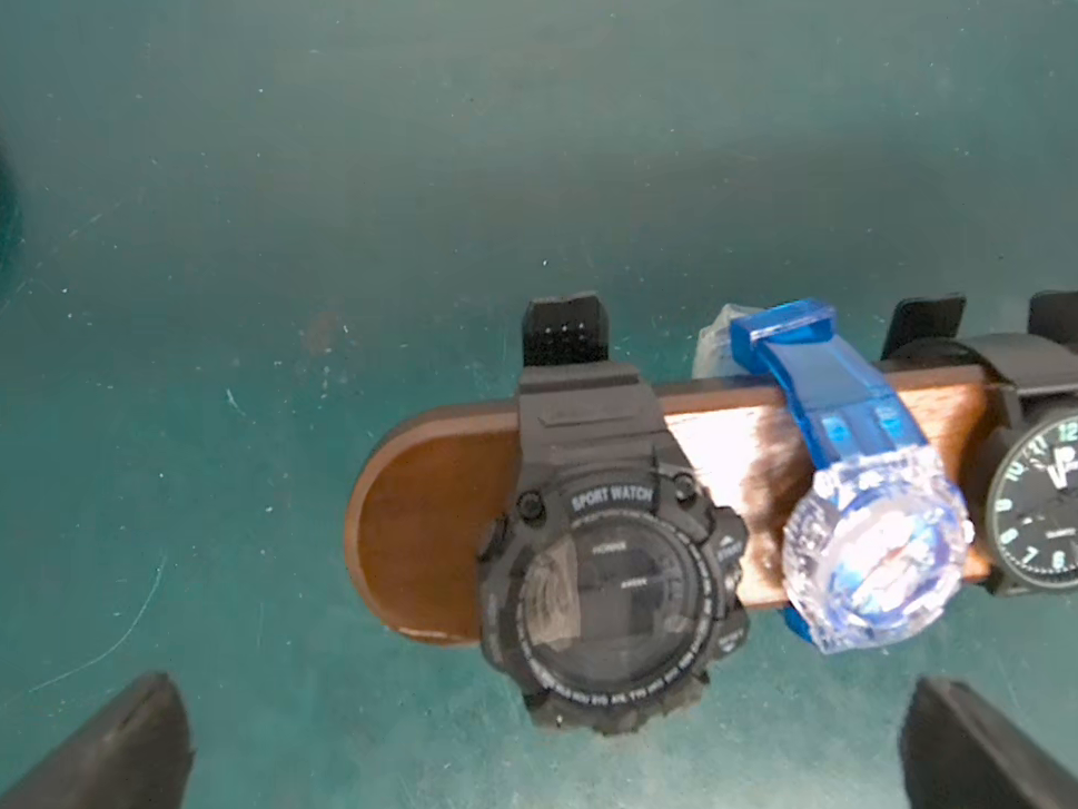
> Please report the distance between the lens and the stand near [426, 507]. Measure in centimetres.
15.6 centimetres
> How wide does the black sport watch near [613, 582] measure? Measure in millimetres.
43 millimetres
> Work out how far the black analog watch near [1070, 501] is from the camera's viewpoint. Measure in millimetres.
156 millimetres
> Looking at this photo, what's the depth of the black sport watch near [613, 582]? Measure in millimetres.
134 millimetres
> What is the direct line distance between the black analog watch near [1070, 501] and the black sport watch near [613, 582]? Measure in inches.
3.9 inches
